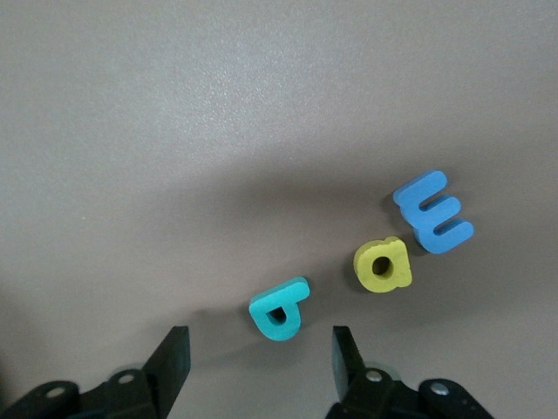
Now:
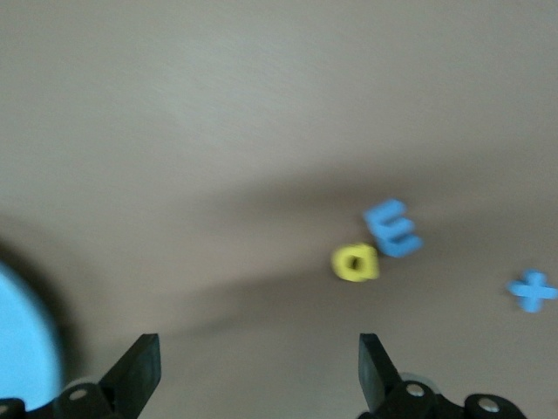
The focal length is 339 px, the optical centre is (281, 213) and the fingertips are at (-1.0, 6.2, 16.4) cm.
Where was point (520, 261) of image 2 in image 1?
out of view
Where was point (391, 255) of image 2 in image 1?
[432, 251]
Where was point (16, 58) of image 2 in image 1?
out of view
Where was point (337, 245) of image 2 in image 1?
[356, 243]
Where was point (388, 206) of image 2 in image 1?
[427, 180]
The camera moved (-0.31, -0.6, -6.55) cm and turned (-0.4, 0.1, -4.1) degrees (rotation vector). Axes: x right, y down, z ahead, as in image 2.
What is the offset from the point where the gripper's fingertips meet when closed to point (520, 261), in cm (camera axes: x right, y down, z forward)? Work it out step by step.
Match in image 1: out of view, so can't triangulate
Depth ≈ 23.3 cm
Right of the camera ≈ 16.6 cm
Down from the camera ≈ 3.3 cm
From the fingertips = (right, down, depth) - fingertips = (16.6, 3.3, 23.3) - (-1.0, 6.2, 16.4) = (17.6, -2.9, 6.9) cm
Between the fingers? no
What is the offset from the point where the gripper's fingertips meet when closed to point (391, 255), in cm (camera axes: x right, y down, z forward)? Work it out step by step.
Match in image 1: (432, 251)
Lens distortion: small
Corrected for the turn = (432, 251) rotated by (0.4, -0.1, 4.1) degrees = (428, 259)
Parallax in x = 428 - 391 = 37 px
Pixels from centre = 428 - 281 = 147 px
Depth = (focal length · move right - pixels from centre · move ahead) / parallax = (339 · (-0.31) - 147 · (-6.55)) / 37 = (-105.09 - (-962.85)) / 37 = 857.76 / 37 = 23.2 cm
Right of the camera = (x - centre x) · depth / focal length = (391 - 281) · 23.2 / 339 = 7.5 cm
Down from the camera = (y - centre y) · depth / focal length = (255 - 213) · 23.2 / 339 = 2.9 cm
From the fingertips = (right, down, depth) - fingertips = (7.5, 2.9, 23.2) - (-1.0, 6.2, 16.4) = (8.5, -3.3, 6.8) cm
Between the fingers? no
